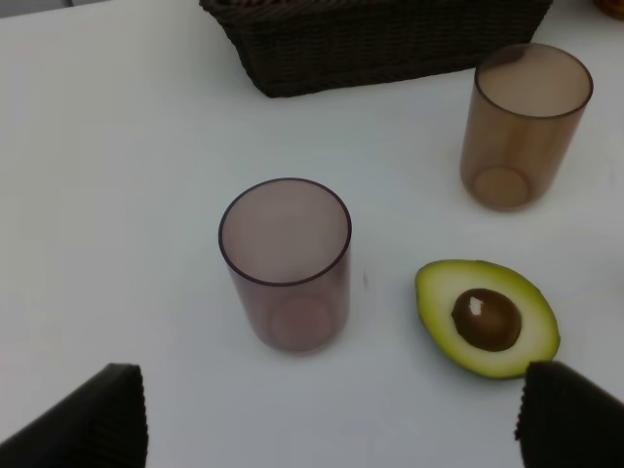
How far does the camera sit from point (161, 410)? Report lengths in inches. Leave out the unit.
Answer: 14.5
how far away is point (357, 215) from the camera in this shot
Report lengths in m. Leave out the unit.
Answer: 0.445
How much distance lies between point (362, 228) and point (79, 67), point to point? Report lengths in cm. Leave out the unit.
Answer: 32.0
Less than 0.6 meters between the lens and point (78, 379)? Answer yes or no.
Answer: Yes.
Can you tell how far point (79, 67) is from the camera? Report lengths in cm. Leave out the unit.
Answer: 56.0
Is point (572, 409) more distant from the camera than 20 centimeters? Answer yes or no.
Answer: No.
